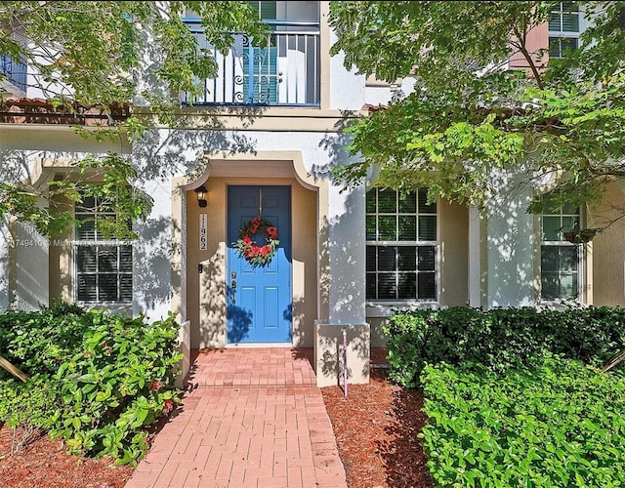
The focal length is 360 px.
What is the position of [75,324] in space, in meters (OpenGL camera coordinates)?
(-2.55, -0.87, -3.92)

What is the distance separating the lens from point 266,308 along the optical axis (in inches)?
244

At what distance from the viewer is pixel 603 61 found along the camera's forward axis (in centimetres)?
289

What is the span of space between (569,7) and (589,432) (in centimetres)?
327

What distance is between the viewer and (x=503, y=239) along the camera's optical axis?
519cm

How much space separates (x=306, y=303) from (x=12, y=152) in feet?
15.4

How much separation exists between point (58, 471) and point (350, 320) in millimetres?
3294

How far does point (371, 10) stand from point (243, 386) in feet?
14.1

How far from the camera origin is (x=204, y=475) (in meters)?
3.01

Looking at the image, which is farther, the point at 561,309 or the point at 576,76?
the point at 561,309

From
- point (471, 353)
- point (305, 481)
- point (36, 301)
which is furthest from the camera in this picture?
point (36, 301)

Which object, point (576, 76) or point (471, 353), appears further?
point (471, 353)

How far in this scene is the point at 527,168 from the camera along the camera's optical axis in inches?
193

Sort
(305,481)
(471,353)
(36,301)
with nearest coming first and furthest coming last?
(305,481)
(471,353)
(36,301)

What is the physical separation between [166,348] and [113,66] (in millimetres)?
3108

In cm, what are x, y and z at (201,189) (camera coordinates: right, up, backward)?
(-181, 89, -595)

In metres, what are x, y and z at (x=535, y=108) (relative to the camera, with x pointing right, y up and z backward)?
(1.95, 1.18, -3.17)

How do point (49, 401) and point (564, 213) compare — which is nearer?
point (49, 401)

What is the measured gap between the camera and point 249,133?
4773 millimetres

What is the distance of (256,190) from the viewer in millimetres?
6258

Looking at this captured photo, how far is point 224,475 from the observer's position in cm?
300

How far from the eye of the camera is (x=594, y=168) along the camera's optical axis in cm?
362

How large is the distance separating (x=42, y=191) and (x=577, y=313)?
24.2 ft
